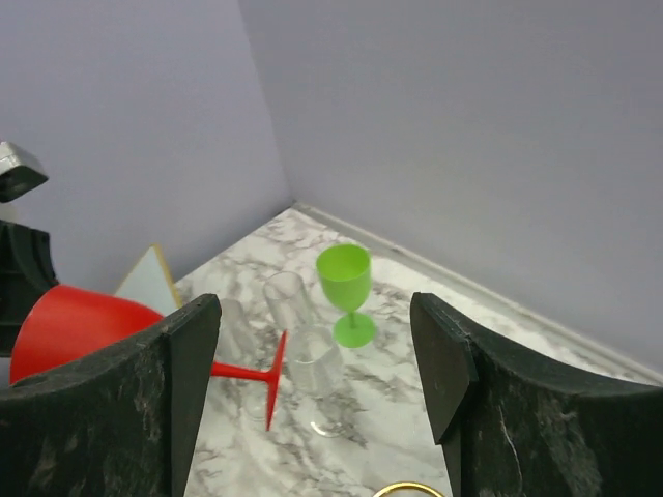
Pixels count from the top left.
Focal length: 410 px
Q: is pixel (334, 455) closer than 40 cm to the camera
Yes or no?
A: no
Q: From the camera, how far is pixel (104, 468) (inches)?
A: The depth is 2.8 in.
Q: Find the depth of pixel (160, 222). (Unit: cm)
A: Pixel (160, 222) sits about 85.6 cm away.
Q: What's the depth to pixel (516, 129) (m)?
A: I'd say 0.543 m.
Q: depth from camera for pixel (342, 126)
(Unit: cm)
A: Roughly 78.9 cm.
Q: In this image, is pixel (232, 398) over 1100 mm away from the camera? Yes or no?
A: no
